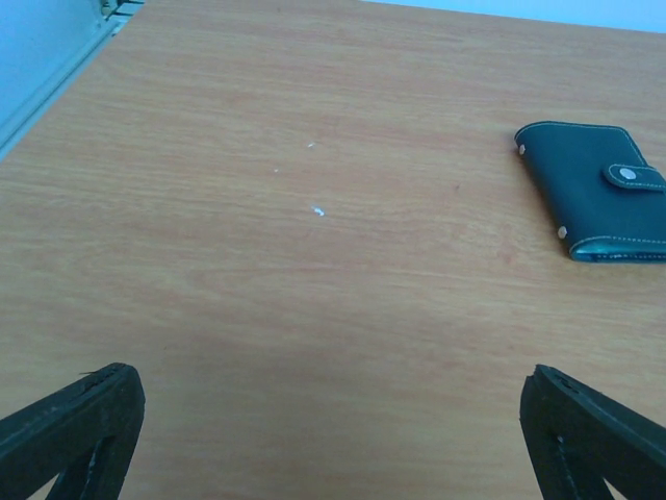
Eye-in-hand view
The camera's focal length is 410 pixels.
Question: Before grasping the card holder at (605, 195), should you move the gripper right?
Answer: Yes.

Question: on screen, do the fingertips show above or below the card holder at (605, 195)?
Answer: In the photo, the fingertips are below the card holder at (605, 195).

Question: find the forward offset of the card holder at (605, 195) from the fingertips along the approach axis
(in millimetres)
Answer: 159 millimetres in the pointing direction.

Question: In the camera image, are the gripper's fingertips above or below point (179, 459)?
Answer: The gripper's fingertips appear above point (179, 459) in the camera image.

